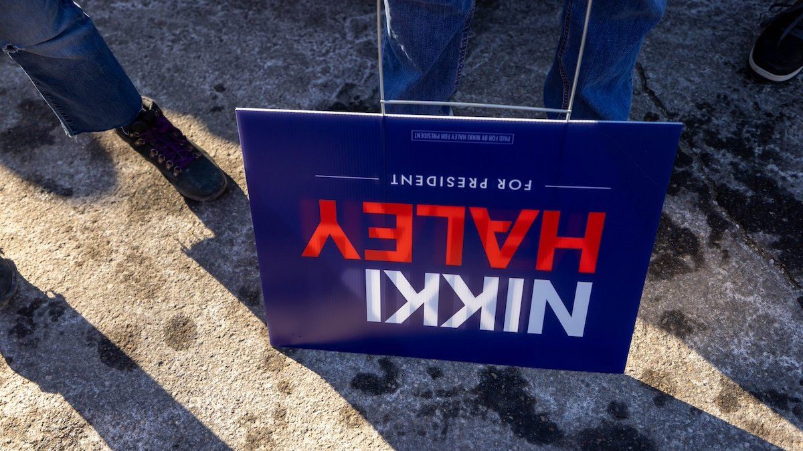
camera proximity the campaign yard sign located at (455, 234) vs the black sneaker located at (173, 154): The campaign yard sign
pixel (119, 205) observed depth: 1.97 m
lens-to-pixel (219, 196) distance: 1.98 m
pixel (57, 51) camera distance: 1.76 m
pixel (185, 351) distance from viewpoint: 1.73 m
